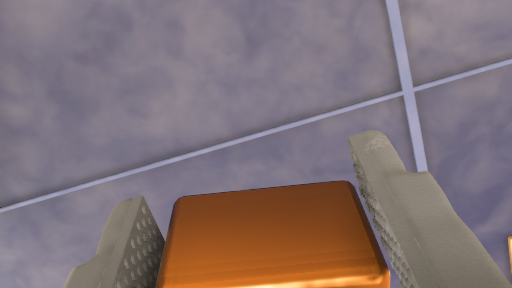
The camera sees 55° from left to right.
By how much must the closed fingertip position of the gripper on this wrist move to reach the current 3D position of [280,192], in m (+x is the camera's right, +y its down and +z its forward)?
(0.009, 0.000, 0.002)

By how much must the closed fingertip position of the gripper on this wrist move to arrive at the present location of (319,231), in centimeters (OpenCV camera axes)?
(1.9, 0.9, -1.9)

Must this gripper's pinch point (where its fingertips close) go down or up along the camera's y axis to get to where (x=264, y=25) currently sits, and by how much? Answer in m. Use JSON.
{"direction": "up", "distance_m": 0.110}

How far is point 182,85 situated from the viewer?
412 mm

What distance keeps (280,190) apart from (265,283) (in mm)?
42

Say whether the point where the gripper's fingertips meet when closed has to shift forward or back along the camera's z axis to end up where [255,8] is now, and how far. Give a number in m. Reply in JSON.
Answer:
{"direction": "forward", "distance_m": 0.232}

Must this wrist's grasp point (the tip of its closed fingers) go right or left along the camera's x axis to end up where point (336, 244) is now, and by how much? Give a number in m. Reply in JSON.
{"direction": "right", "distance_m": 0.022}

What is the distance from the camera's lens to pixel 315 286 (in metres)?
0.12

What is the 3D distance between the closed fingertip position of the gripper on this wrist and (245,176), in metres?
0.30

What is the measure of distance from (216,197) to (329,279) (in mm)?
50

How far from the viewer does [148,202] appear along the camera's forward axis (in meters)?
0.46

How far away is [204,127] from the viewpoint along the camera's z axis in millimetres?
428

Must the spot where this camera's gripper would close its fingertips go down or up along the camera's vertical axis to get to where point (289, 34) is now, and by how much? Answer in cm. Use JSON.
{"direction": "up", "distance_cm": 10.4}

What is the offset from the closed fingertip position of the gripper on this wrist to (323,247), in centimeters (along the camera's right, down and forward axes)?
(1.9, 1.2, -2.5)

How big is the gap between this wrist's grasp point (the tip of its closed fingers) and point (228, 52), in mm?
264

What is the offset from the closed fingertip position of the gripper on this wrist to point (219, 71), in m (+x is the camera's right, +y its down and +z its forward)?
(-0.029, -0.075, 0.253)

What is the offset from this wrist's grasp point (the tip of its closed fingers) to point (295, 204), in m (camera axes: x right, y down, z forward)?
(0.013, 0.003, -0.005)

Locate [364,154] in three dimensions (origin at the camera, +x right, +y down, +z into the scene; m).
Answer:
(0.030, 0.003, 0.134)

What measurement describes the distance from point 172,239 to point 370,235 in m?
0.06

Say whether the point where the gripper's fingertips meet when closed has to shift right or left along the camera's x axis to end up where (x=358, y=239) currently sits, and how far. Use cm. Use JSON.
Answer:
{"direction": "right", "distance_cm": 2.8}
